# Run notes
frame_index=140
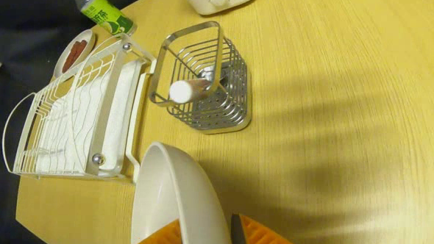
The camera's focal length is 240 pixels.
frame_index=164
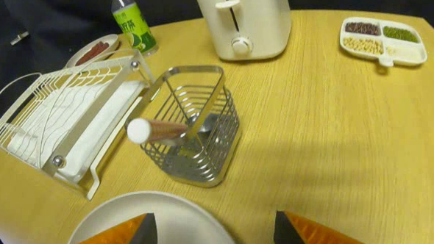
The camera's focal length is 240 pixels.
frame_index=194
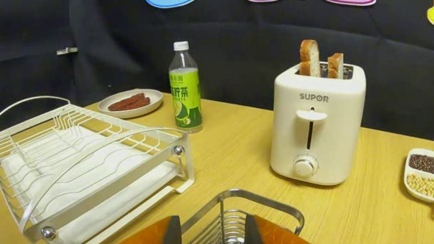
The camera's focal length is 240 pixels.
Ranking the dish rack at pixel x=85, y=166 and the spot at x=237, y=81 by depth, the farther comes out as the spot at x=237, y=81.
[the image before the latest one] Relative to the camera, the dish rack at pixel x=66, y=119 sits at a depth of forty-four centimetres.
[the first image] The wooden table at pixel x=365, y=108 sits twenty-two centimetres from the camera.
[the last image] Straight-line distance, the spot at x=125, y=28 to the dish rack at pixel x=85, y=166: seventy-three centimetres.
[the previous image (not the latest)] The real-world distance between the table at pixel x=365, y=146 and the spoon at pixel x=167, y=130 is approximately twenty centimetres.
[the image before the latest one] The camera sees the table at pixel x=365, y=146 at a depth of twenty-two centimetres.
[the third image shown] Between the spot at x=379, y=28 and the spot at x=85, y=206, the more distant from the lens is the spot at x=379, y=28.
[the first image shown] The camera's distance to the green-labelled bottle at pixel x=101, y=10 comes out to forty-four centimetres.
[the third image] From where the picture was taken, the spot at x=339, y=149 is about twenty-seven centimetres away.
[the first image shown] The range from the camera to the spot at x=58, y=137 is forty-nine centimetres.
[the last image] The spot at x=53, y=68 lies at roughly ninety-four centimetres from the camera.
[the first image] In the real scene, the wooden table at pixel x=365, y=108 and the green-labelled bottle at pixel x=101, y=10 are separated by fifty-five centimetres, point to point.
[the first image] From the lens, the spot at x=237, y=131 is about twenty-nine centimetres away.
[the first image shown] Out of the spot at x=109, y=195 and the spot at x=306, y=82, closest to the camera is the spot at x=306, y=82.
